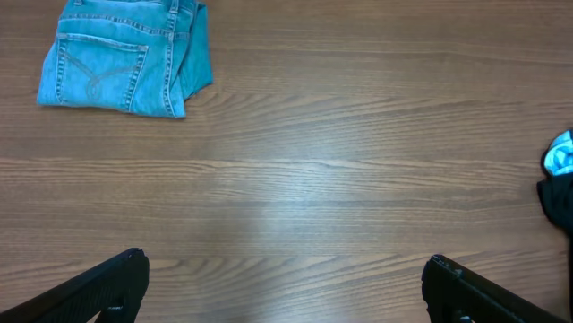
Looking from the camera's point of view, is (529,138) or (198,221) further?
(529,138)

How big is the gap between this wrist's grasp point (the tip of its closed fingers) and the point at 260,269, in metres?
0.400

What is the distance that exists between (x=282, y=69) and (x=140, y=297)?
0.497 m

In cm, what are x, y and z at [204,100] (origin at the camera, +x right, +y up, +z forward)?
(-14.7, 11.0, 51.4)

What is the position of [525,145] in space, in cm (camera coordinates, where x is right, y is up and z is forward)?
(45.9, 3.2, 55.5)

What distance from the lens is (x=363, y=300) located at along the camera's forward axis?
1.552 ft

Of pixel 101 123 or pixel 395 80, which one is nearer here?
pixel 101 123

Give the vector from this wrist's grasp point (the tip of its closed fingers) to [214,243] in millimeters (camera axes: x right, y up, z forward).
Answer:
(-117, -97, 374)

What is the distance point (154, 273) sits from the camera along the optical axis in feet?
1.483

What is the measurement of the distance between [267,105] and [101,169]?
296 millimetres

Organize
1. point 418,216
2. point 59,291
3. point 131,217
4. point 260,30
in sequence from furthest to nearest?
point 260,30, point 418,216, point 131,217, point 59,291

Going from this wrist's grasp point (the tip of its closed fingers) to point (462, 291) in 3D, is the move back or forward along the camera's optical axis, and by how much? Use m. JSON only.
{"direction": "back", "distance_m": 0.020}

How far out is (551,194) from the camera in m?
0.520

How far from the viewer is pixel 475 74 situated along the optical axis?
576 mm

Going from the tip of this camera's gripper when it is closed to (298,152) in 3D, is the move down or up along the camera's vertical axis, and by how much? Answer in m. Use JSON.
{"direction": "up", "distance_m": 0.050}

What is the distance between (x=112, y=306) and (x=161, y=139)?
0.452m

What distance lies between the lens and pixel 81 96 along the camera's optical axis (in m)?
0.454

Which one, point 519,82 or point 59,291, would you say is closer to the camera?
point 59,291

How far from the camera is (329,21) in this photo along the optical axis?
56.9cm

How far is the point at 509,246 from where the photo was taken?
1.684ft

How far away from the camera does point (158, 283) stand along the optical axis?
450 millimetres

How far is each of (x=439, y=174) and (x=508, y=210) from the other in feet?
0.474

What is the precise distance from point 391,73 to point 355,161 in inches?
7.61

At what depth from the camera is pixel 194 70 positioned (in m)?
0.503

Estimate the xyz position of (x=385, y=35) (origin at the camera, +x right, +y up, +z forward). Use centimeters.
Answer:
(19.4, 25.2, 57.4)

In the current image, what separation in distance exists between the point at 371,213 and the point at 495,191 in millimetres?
243

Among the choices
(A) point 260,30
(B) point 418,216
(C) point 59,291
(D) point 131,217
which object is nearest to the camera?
(C) point 59,291
